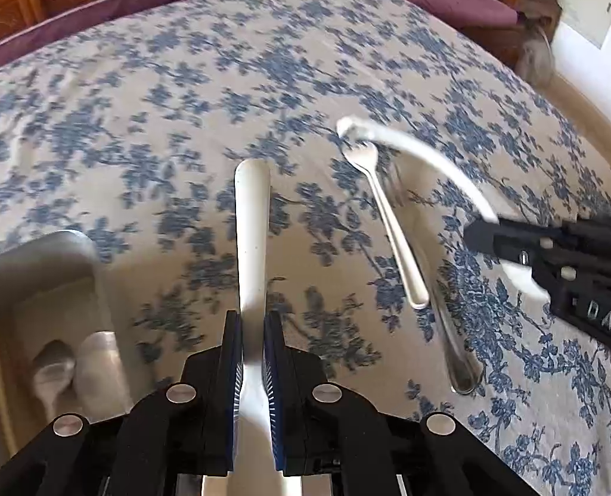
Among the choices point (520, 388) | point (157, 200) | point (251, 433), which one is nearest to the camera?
point (251, 433)

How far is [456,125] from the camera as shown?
0.332m

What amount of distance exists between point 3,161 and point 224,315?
0.294m

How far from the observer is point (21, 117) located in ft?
1.015

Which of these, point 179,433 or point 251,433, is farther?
point 251,433

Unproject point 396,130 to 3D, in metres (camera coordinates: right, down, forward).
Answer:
(0.086, -0.106, 0.318)

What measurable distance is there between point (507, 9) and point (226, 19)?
968 millimetres

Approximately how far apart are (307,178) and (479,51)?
388 mm

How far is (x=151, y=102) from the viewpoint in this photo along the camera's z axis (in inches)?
12.69

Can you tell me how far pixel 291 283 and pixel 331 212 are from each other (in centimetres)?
6.4

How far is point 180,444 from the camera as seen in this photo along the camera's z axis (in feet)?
0.225

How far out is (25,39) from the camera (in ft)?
2.198

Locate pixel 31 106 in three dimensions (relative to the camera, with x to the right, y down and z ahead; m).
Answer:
(-0.321, -0.169, 0.323)

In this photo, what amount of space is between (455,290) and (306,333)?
106 millimetres

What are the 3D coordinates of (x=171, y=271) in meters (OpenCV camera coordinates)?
(-0.087, 0.016, 0.228)

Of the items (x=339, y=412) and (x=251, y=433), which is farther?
(x=251, y=433)

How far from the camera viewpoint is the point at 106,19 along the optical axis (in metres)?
0.684

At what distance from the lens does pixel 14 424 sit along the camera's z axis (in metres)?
0.156

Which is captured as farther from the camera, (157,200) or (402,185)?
(402,185)

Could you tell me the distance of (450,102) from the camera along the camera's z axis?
0.354 meters

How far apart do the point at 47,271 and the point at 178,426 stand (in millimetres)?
183

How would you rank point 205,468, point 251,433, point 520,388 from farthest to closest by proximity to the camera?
1. point 520,388
2. point 251,433
3. point 205,468

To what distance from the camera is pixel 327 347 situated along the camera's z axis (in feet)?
0.691
